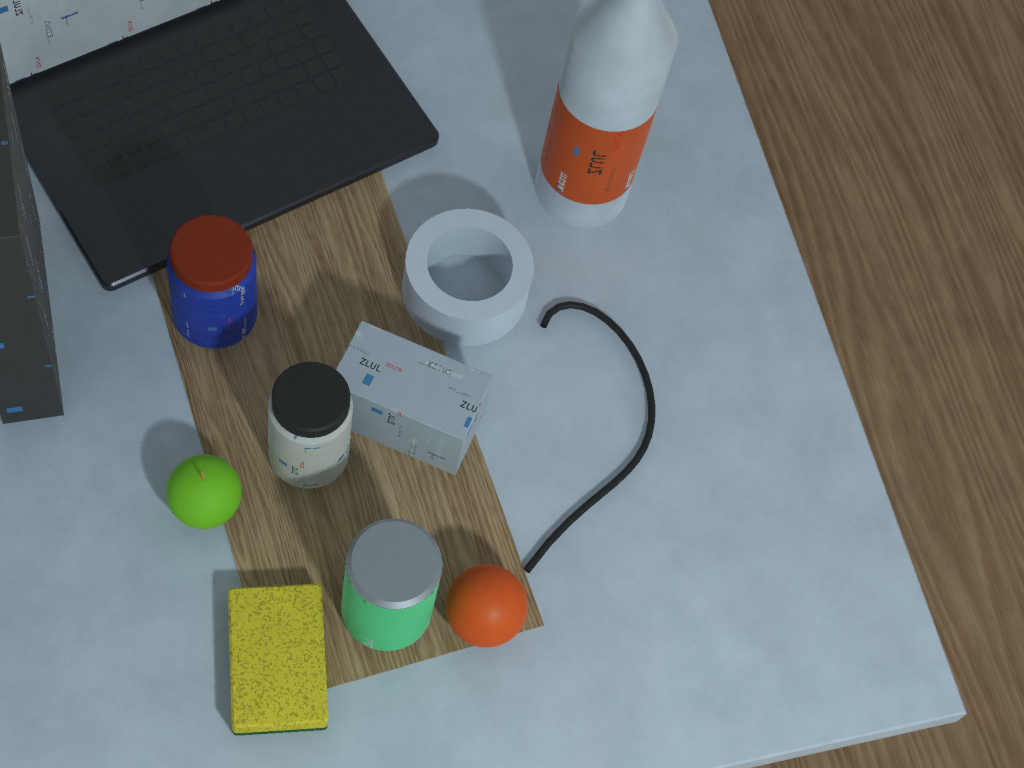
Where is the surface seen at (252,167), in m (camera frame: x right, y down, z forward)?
(-0.237, -0.198, 1.598)

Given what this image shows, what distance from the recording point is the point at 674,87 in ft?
5.619

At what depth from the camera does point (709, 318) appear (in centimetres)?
159.9

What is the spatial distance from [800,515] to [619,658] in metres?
0.212

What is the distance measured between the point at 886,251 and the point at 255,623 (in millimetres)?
1368

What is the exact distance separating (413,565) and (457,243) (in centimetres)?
35.9

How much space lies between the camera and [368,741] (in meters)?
1.385

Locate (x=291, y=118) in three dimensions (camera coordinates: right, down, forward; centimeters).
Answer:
(-20.5, -24.7, 162.7)

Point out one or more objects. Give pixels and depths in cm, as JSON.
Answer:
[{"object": "jar", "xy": [212, 281], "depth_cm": 142.4}, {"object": "laptop", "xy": [197, 114], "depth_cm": 161.6}]

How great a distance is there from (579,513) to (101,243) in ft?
1.587

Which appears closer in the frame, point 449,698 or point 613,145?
point 449,698

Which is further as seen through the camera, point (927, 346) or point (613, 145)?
point (927, 346)

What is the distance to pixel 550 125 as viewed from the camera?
154.8cm

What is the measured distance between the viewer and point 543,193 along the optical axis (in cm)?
161.6

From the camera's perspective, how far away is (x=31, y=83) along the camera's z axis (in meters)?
1.610

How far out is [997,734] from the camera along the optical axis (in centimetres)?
217.5

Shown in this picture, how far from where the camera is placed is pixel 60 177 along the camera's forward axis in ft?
5.147

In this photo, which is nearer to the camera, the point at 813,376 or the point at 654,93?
the point at 654,93
